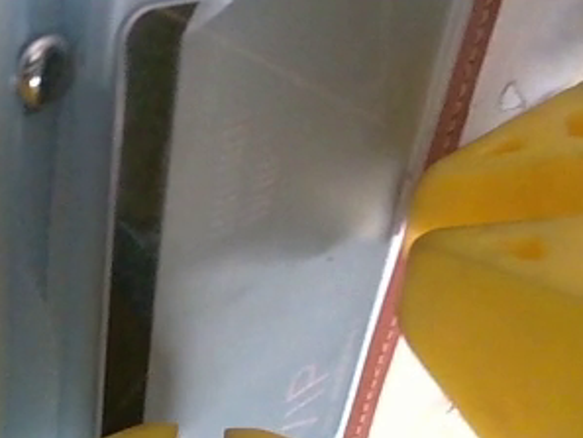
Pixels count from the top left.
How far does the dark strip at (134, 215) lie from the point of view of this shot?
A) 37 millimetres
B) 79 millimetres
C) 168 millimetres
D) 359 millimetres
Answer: B) 79 millimetres
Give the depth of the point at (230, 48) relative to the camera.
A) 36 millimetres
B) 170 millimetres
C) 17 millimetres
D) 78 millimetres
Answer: D) 78 millimetres
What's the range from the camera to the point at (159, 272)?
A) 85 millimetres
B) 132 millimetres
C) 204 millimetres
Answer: A) 85 millimetres
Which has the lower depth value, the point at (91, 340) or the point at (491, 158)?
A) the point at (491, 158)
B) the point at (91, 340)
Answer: B) the point at (91, 340)
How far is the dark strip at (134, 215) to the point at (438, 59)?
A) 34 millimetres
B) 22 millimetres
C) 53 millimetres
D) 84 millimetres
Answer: C) 53 millimetres
